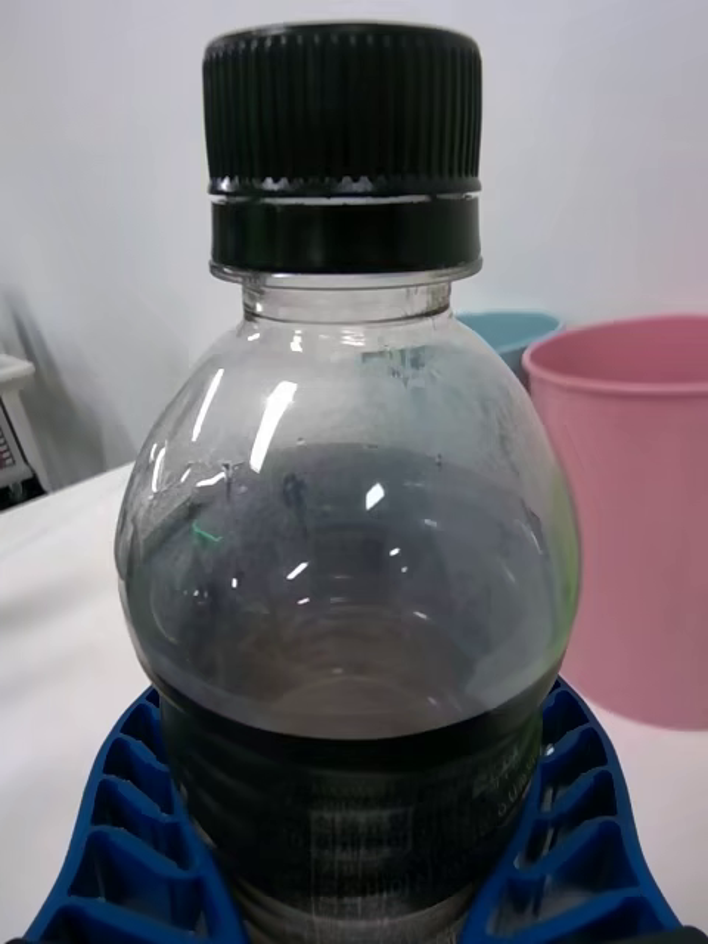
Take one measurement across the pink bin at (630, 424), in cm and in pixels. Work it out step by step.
True span ≈ 25.8 cm
Edge pixels: (615, 323), (615, 710)
Span in pixels = 710 - 323 = 387 px
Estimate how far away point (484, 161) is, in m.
0.47
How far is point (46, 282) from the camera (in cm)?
148.3
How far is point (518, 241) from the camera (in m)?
0.48
